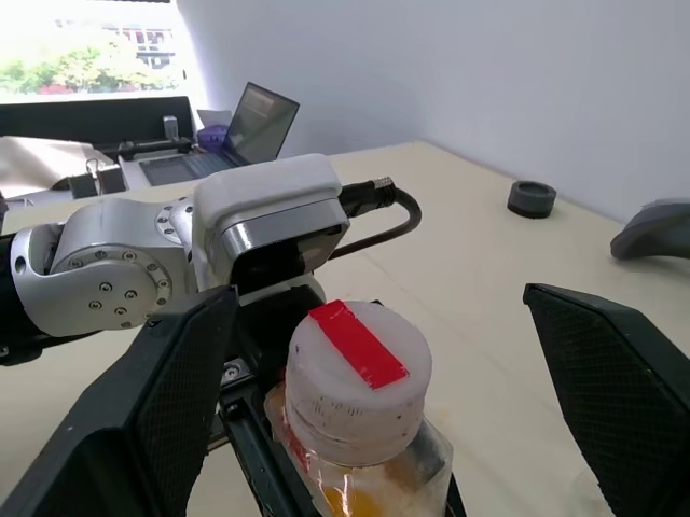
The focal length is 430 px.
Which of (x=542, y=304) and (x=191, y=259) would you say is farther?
(x=191, y=259)

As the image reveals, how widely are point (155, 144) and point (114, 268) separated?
96.6 cm

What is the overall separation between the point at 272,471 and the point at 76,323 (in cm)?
13.3

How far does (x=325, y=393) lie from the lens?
0.09 meters

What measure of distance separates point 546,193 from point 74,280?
596 mm

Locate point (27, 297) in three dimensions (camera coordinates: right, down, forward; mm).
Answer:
(-139, 17, 183)

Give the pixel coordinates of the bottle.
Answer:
(360,430)

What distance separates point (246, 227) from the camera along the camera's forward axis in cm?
12.4

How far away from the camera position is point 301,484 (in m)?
0.12

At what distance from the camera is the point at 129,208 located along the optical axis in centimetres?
21.4

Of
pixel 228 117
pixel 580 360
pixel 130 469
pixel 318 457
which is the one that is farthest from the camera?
pixel 228 117

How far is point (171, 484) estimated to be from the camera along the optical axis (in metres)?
0.07

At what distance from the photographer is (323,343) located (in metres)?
0.11

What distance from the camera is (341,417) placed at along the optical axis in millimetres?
95

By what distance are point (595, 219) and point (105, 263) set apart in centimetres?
62.7

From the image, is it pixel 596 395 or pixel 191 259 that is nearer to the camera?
pixel 596 395

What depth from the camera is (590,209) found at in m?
0.63

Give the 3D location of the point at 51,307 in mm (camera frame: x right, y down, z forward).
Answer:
(-132, 22, 189)
